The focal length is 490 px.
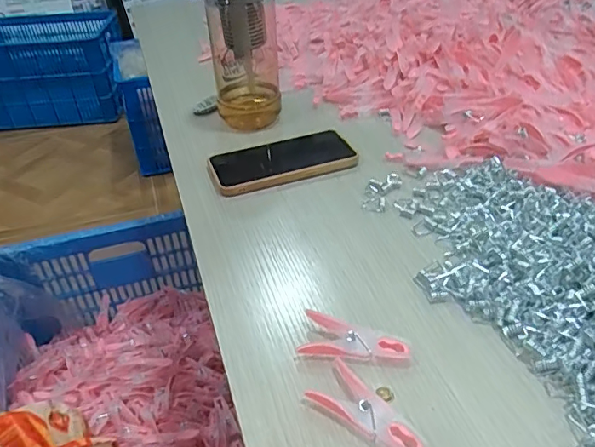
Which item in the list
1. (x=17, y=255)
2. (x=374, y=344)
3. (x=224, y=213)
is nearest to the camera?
(x=374, y=344)

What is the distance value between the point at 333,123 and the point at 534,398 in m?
0.403

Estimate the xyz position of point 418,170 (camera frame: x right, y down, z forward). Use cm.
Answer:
(12.9, -5.6, 52.8)

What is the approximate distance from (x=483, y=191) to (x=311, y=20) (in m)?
0.571

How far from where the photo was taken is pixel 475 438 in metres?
0.302

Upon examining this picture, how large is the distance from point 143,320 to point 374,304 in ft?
2.648

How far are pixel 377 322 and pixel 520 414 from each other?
110 mm

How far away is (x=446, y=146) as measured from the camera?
0.541m

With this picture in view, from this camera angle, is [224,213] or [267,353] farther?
[224,213]

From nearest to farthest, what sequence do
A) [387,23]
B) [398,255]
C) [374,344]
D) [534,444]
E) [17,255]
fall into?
[534,444] < [374,344] < [398,255] < [387,23] < [17,255]

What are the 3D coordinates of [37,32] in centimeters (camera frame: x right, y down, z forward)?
(-127.1, -93.4, 238.8)

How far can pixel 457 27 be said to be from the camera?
2.360 feet

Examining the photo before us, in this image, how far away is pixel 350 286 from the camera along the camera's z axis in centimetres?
40.4

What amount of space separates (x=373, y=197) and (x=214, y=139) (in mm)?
214

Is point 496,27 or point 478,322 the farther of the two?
point 496,27

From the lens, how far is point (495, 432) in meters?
0.304

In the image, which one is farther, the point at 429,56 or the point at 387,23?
the point at 387,23

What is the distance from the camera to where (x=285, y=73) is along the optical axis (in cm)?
74.0

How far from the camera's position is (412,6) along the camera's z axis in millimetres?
792

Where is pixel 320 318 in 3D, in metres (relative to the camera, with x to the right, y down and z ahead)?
(0.017, 0.070, 0.361)

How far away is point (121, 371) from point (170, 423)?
126mm

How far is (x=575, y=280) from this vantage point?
0.358 m

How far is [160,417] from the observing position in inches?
28.76
